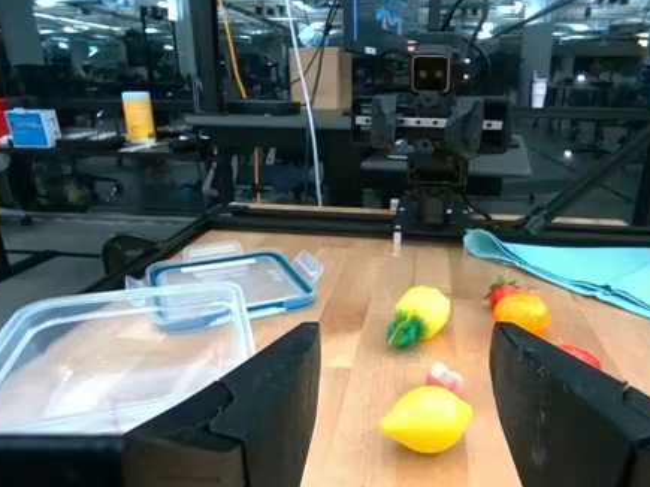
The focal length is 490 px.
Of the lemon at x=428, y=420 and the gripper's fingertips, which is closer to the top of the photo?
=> the gripper's fingertips
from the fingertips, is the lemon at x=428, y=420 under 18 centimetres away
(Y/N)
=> N
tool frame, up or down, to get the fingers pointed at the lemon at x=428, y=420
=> down
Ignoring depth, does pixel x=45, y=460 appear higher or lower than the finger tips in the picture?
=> lower
